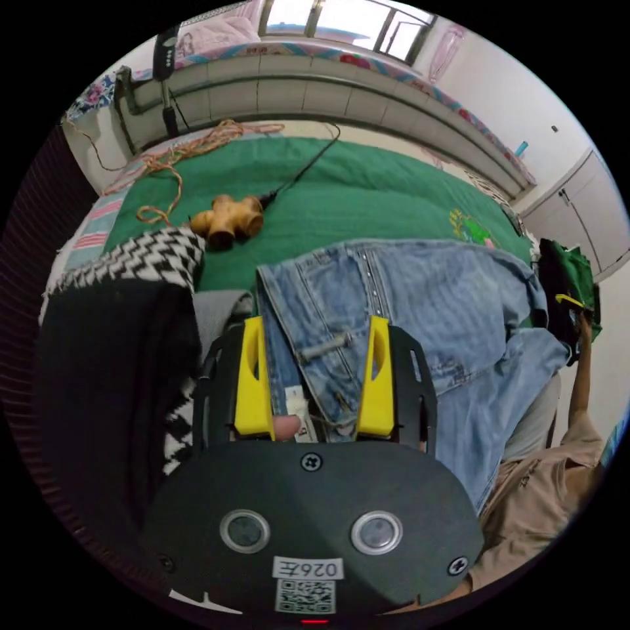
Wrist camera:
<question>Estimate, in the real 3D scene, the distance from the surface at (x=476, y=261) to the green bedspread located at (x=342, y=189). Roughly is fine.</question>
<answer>42 centimeters</answer>
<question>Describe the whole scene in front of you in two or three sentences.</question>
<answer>A blue denim garment lies on a green bed cover, beside black fabric and a black-and-white patterned cloth. Behind them are a brown power adapter with several bulges, a tangled cord and a window beyond the bed. A person in a brown top is on the right, reaching out toward another gripper with yellow on it.</answer>
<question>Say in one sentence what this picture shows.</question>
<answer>A gripper with yellow fingers is positioned over a blue denim garment lying on a green bed cover, with a person at the right side.</answer>
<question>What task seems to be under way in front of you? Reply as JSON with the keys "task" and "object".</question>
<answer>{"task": "handling or folding clothes on a bed", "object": "blue denim garment"}</answer>
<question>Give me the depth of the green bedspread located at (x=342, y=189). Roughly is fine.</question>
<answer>40 centimeters</answer>
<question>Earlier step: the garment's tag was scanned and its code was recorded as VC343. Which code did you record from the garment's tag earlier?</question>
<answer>The code recorded from the tag was VC343.</answer>
